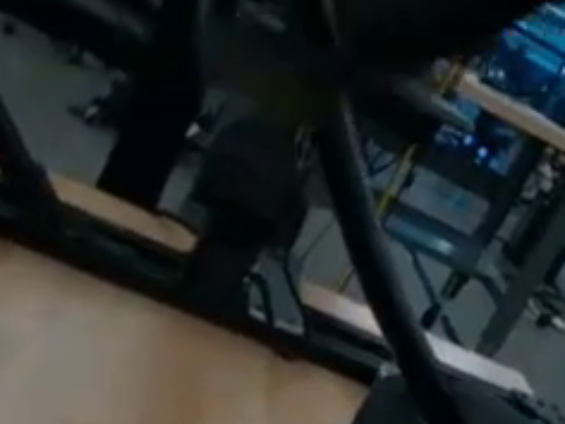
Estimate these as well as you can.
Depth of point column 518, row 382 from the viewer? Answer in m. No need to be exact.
0.81 m
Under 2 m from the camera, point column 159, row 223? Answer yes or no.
yes
